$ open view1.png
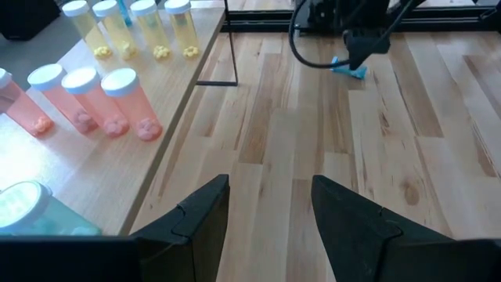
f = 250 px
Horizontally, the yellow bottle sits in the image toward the left.
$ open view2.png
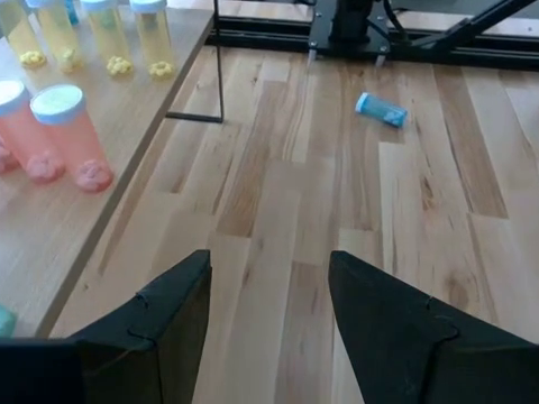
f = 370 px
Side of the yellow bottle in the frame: left.
